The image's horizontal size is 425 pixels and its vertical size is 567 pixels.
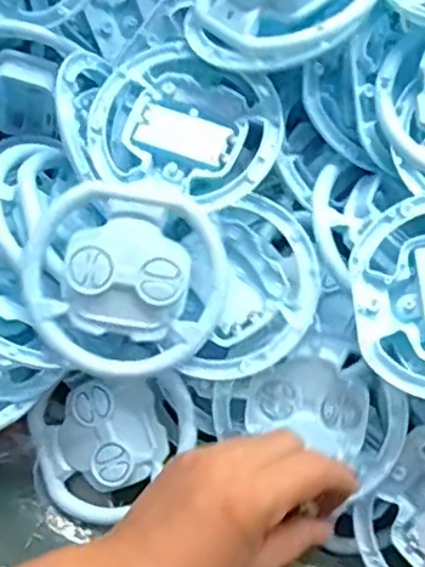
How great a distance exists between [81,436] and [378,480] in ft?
0.561

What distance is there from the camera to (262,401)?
393mm

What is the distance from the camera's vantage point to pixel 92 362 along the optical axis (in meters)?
0.377

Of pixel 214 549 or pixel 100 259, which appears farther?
pixel 100 259

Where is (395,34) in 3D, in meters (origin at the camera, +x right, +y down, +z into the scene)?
(0.102, -0.138, 0.403)

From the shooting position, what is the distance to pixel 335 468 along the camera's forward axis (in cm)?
33.9

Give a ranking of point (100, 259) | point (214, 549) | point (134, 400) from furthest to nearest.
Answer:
point (134, 400), point (100, 259), point (214, 549)

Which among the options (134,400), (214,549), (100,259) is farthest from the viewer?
(134,400)

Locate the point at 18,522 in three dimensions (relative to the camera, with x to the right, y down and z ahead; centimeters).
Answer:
(-11.4, 14.1, 41.1)

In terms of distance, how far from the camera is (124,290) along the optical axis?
36.8 centimetres

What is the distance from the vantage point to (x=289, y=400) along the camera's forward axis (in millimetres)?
391

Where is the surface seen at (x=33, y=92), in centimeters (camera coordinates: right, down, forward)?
(-11.3, -12.0, 46.1)

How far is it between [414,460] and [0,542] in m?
0.241

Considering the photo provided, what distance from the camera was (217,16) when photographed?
0.401m

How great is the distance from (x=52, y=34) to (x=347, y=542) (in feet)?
1.115

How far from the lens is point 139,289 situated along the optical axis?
368 mm

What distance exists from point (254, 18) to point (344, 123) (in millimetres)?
79

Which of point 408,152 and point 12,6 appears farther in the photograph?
point 12,6

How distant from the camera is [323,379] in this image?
0.385 metres

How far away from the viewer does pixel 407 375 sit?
13.69 inches

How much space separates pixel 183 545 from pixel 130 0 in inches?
13.24

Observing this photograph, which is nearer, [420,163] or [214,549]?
[214,549]

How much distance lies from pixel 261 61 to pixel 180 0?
87mm
